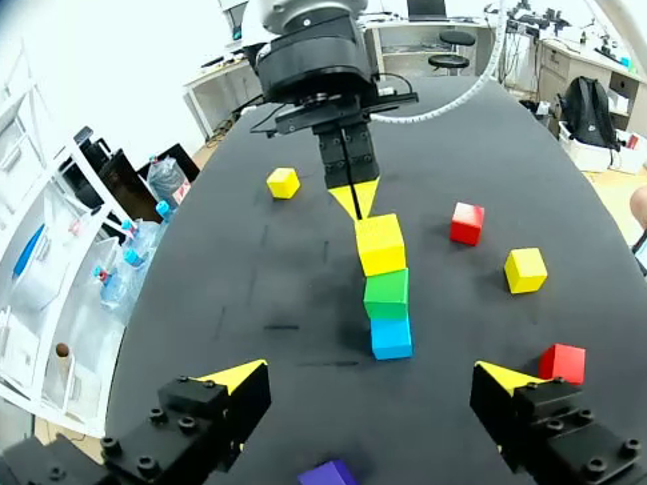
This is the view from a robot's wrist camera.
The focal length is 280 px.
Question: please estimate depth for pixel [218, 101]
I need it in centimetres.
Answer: ~285.2 centimetres

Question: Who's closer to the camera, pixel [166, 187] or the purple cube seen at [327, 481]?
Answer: the purple cube seen at [327, 481]

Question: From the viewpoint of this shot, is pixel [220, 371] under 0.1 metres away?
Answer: no

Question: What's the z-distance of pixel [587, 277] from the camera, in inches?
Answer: ~7.6 inches

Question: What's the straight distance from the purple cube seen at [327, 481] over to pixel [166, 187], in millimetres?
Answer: ~2122 millimetres

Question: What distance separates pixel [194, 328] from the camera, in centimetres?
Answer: ~29.1 centimetres

